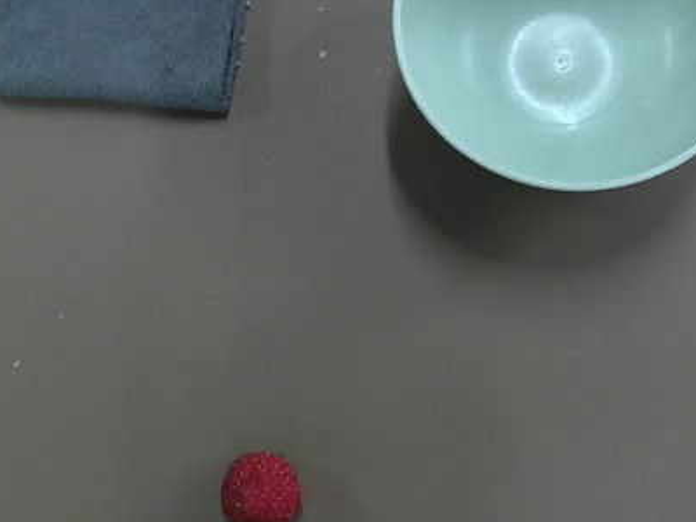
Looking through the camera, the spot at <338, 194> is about 34.9 centimetres away.
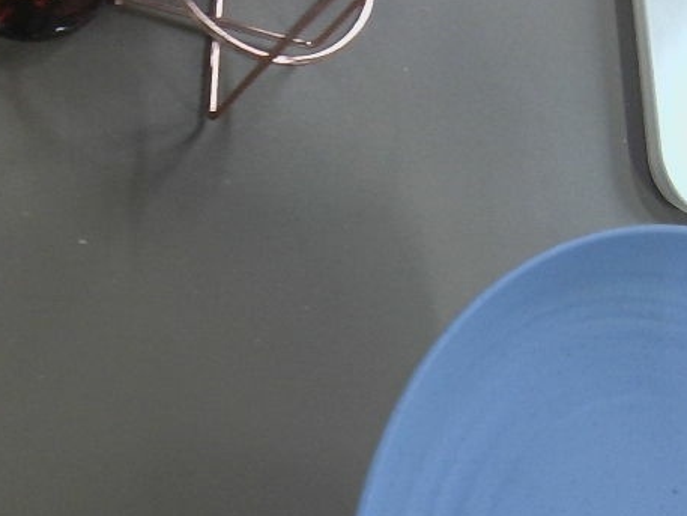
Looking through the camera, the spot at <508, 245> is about 36.6 centimetres away.
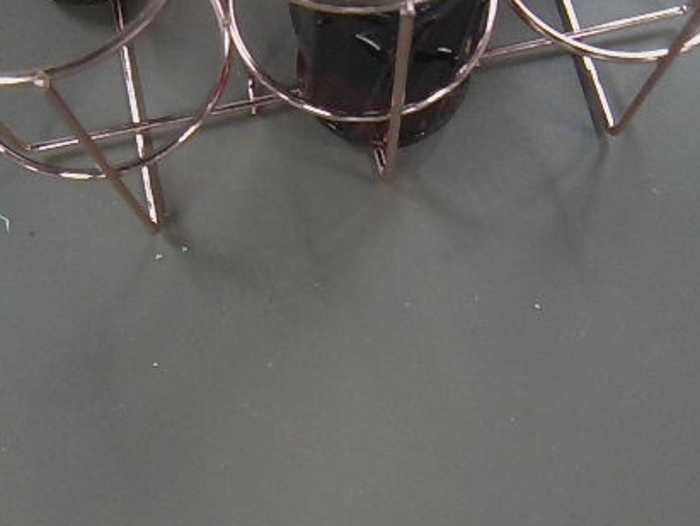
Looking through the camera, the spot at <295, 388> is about 28.7 centimetres away.
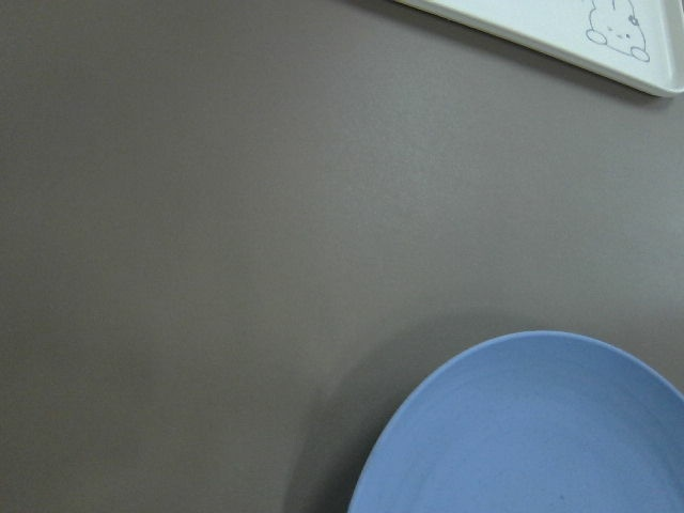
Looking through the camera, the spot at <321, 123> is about 27.2 centimetres away.
